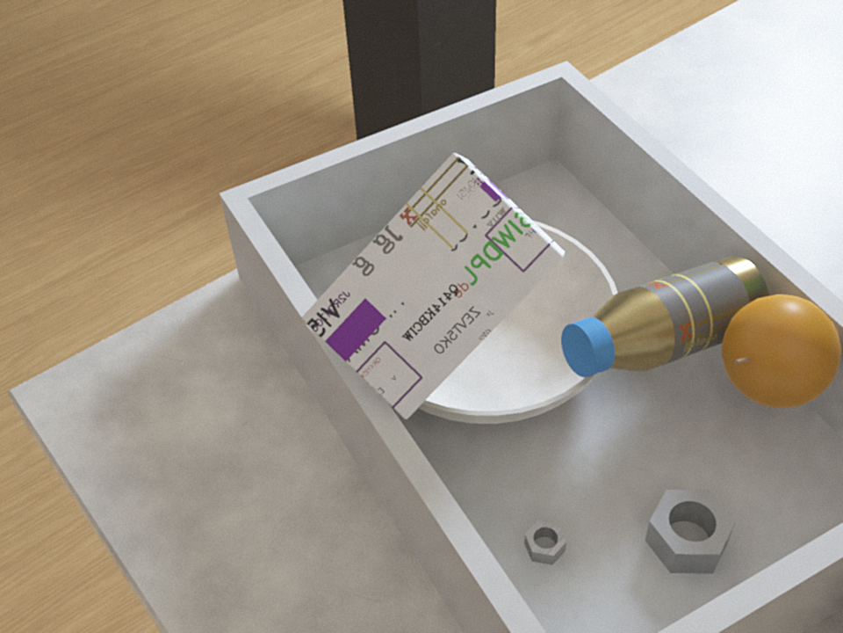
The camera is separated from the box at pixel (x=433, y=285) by 21.1in.
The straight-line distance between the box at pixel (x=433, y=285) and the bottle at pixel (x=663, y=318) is 5.1in.
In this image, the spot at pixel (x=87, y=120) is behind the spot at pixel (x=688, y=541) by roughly 63.6in.
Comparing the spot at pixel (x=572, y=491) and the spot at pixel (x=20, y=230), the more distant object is the spot at pixel (x=20, y=230).
